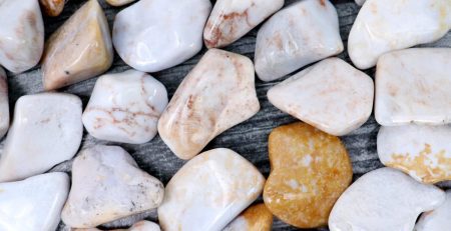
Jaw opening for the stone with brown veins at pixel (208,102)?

0.7 inches.

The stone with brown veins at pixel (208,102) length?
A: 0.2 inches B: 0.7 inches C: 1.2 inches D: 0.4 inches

C

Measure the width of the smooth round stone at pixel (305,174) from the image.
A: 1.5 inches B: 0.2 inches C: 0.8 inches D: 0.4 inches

C

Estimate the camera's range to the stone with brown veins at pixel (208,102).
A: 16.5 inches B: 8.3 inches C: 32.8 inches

B

